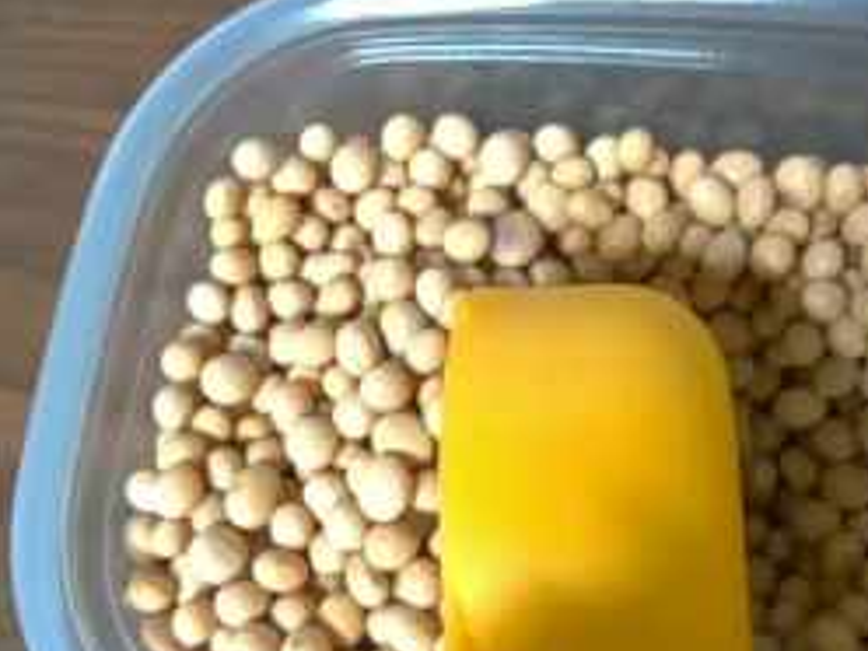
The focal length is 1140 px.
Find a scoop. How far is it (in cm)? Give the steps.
Position in the image: (593, 495)
Edges: (446, 551), (743, 551)
Apparent size = 743 - 446 = 297 px
True size ≈ 3.2 cm
Distance = focal length · true size / apparent size = 1140 · 3.2 / 297 = 12.3 cm
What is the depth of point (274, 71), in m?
0.161
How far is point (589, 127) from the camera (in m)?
0.165
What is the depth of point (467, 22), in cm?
15.6
